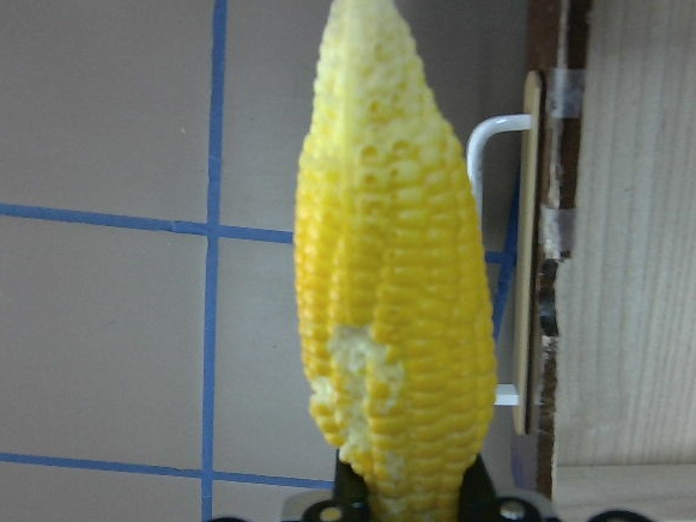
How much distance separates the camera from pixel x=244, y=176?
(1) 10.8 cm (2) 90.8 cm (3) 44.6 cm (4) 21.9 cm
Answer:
(3) 44.6 cm
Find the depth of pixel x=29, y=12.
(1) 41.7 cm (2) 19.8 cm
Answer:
(1) 41.7 cm
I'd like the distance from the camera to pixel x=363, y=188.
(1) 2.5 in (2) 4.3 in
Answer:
(2) 4.3 in
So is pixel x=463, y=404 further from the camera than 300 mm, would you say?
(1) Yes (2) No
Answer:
(2) No
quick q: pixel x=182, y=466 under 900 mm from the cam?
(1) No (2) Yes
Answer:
(2) Yes
